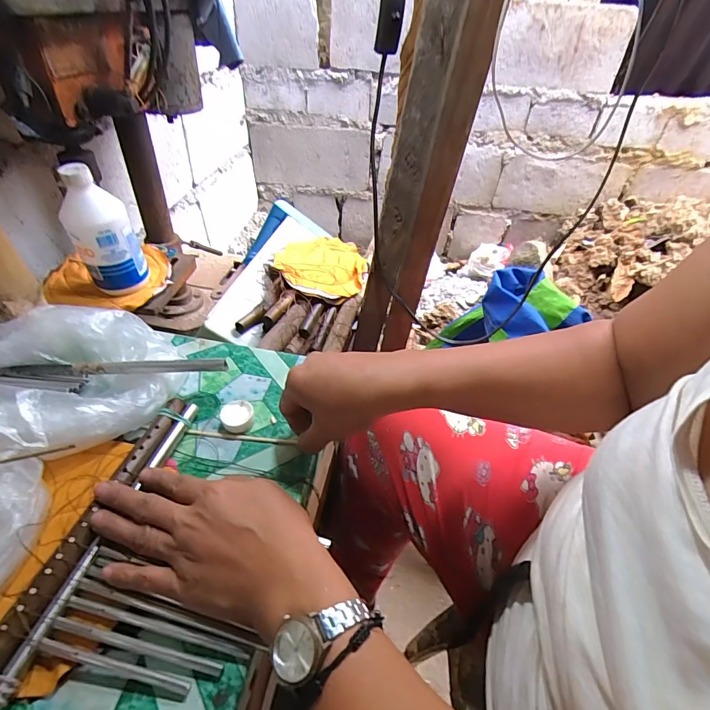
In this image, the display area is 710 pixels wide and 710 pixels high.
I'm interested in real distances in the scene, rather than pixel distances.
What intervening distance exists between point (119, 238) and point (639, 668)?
622 millimetres

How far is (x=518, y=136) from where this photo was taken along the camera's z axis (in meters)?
1.236

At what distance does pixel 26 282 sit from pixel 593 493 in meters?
0.541

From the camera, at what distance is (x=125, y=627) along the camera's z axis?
260 mm

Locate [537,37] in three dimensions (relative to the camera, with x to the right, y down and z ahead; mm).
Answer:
(505, -876, 1103)

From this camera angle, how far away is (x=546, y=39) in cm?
111.5

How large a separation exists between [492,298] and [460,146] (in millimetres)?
359

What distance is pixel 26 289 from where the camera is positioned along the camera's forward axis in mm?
415

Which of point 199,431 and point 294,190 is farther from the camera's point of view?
point 294,190

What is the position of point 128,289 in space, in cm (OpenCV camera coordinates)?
(-32.4, -9.4, 57.1)

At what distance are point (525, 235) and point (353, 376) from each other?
53.13 inches

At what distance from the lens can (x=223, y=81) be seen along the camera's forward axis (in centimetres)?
113.2

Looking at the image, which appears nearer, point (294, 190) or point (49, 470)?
point (49, 470)

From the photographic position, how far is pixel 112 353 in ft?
1.406

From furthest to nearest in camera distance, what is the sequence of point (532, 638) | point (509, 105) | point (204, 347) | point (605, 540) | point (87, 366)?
point (509, 105) → point (204, 347) → point (87, 366) → point (532, 638) → point (605, 540)

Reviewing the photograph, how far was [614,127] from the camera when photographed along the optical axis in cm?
117.4

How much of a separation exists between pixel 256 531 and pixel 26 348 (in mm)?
330

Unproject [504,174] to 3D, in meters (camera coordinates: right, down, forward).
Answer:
(0.489, -0.592, 1.306)

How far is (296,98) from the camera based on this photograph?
50.31 inches

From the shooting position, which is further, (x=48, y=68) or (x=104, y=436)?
(x=48, y=68)

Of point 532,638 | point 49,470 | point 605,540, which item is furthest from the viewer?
point 49,470

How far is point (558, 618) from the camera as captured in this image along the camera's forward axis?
0.815 feet

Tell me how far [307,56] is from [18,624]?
1.461 m
